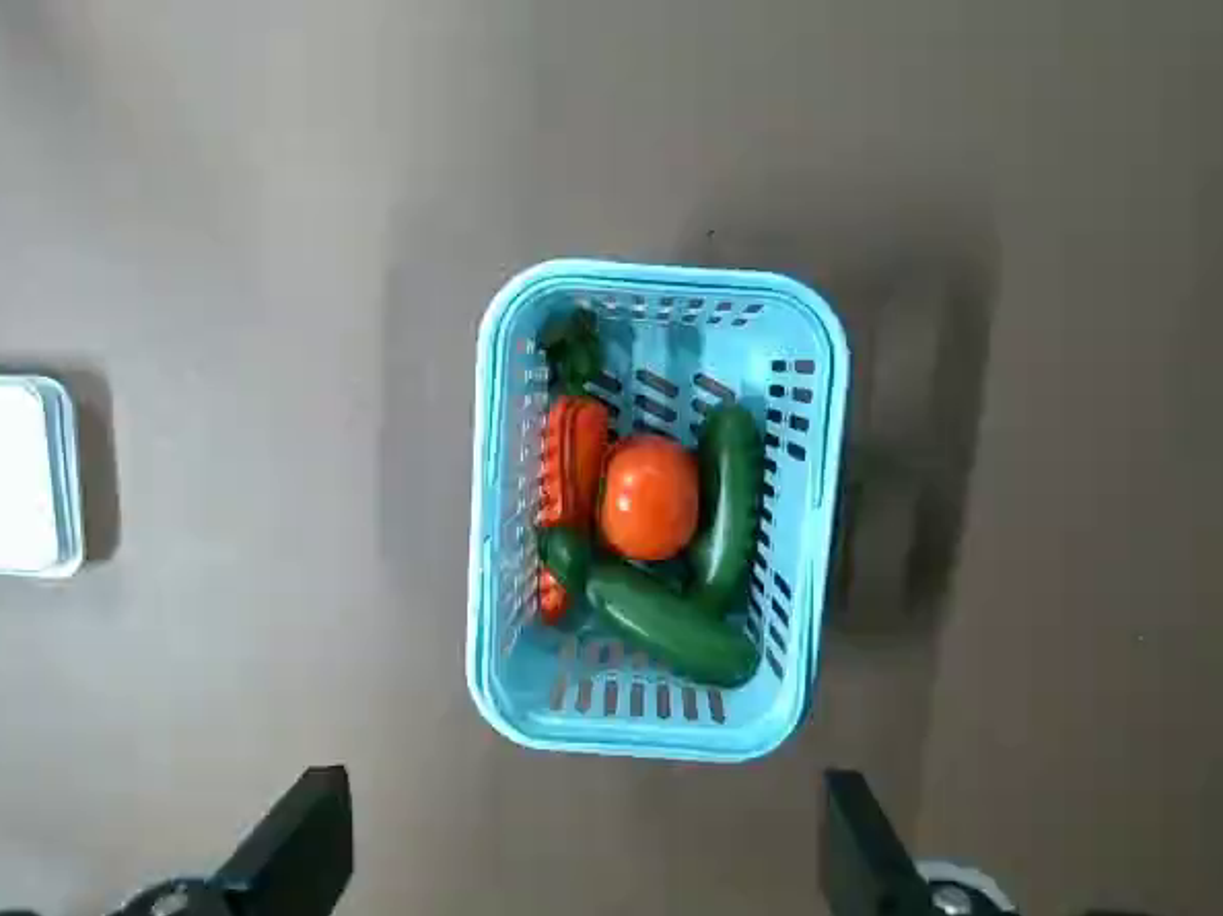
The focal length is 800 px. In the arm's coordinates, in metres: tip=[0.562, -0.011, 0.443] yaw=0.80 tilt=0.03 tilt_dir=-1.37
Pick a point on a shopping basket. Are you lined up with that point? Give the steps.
Shopping basket: at (808, 517)
Spot straight below the gripper: (633, 503)
Gap right in the picture ≈ 0.098 m
Gap up in the picture ≈ 0.002 m
Picture right, in the arm's axes = (cos(yaw), sin(yaw)) = (cos(0.80), sin(0.80)) = (0.697, 0.717)
Picture up, in the arm's axes = (-sin(yaw), cos(yaw)) = (-0.717, 0.697)
Move = gap right · picture right + gap up · picture up = 0.098 · (0.697, 0.717) + 0.002 · (-0.717, 0.697) = (0.067, 0.072) m
Goal = tip + move = (0.562, -0.011) + (0.067, 0.072) = (0.629, 0.061) m
Length of the move = √(0.067² + 0.072²) = 0.098 m
Lined up (within 0.02 m)? 0.098 ≥ 0.02, so no
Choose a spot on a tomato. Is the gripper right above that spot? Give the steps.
Tomato: at (651, 501)
Spot straight below the gripper: (633, 503)
Gap right in the picture ≈ 0.011 m
Gap up in the picture ≈ 0.001 m
Picture right, in the arm's axes = (cos(yaw), sin(yaw)) = (cos(0.80), sin(0.80)) = (0.697, 0.717)
Picture up, in the arm's axes = (-sin(yaw), cos(yaw)) = (-0.717, 0.697)
Move = gap right · picture right + gap up · picture up = 0.011 · (0.697, 0.717) + 0.001 · (-0.717, 0.697) = (0.007, 0.009) m
Goal = tip + move = (0.562, -0.011) + (0.007, 0.009) = (0.569, -0.002) m
Length of the move = √(0.007² + 0.009²) = 0.011 m
Lined up (within 0.02 m)? 0.011 < 0.02, so yes
